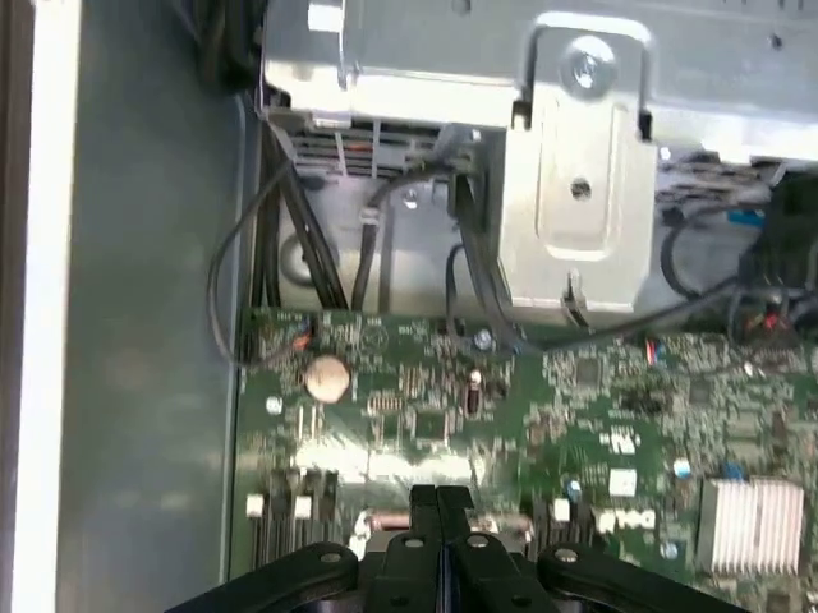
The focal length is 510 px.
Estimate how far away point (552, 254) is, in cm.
15.5
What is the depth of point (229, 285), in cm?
21.5
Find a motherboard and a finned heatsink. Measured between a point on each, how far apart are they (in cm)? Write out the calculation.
Motherboard: pixel (662, 452), depth ≈ 24.8 cm
Finned heatsink: pixel (750, 524), depth ≈ 24.3 cm
Difference across the image ≈ 5.3 cm
Depth difference = 24.8 - 24.3 = 0.5 cm
Total distance = √(difference across the image² + depth difference²) = √(5.3² + 0.5²) = 5.3 cm
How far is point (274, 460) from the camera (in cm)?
23.4
